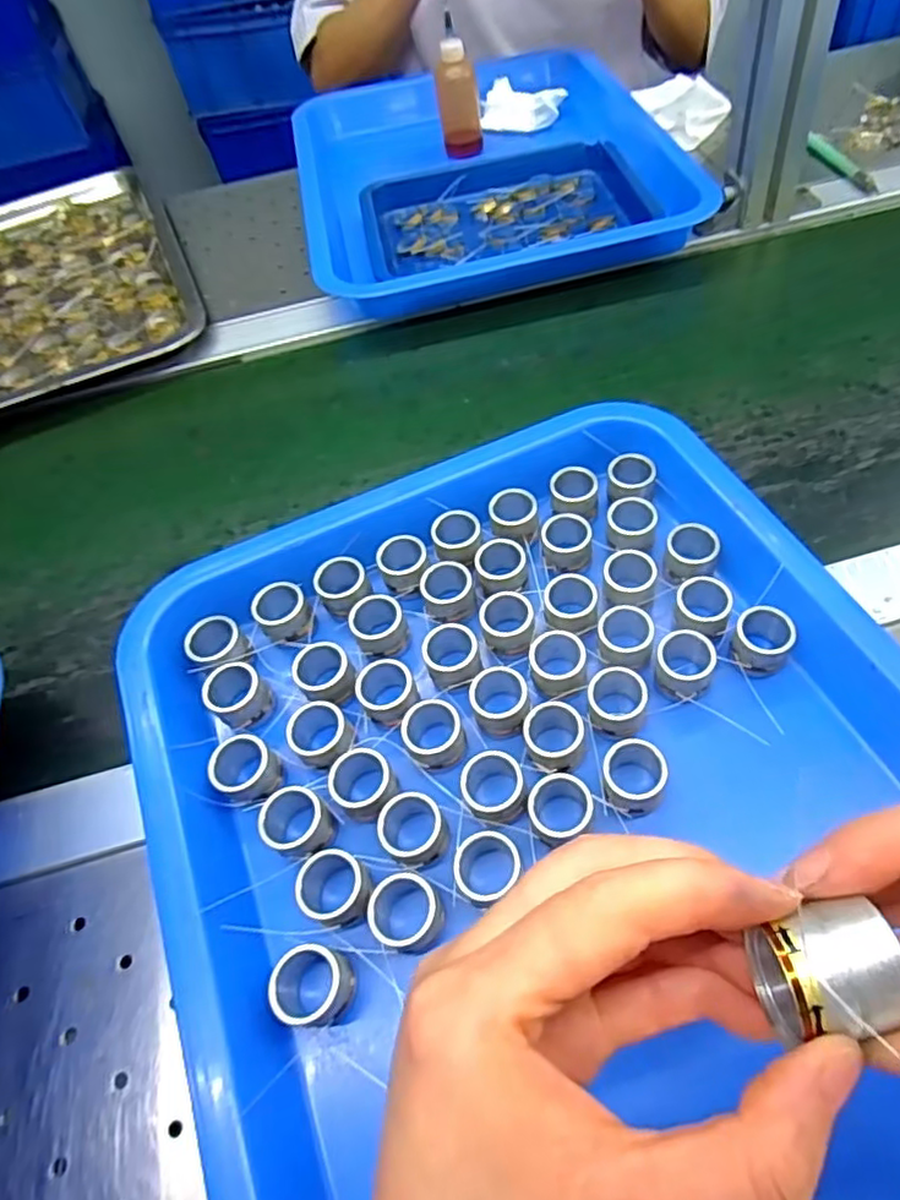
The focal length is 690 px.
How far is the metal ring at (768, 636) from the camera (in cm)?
30.9
